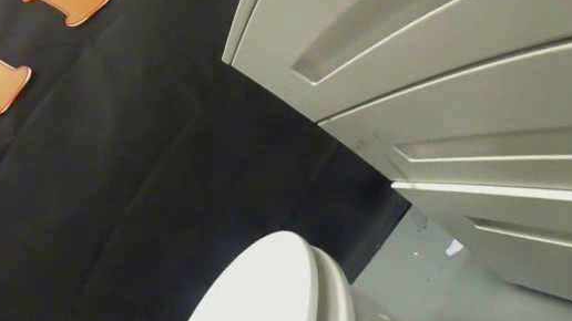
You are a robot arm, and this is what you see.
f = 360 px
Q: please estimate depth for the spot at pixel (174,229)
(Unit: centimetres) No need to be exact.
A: Estimated at 98 centimetres.
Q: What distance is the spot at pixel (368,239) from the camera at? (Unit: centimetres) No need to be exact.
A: About 116 centimetres.
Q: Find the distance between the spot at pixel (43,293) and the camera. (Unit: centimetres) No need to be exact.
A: That's 89 centimetres.
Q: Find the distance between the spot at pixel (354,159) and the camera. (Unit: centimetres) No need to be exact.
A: About 109 centimetres.
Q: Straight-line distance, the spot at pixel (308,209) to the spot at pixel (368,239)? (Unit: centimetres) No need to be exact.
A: About 25 centimetres, straight-line.
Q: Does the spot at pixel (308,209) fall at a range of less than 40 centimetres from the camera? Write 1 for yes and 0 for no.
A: 0
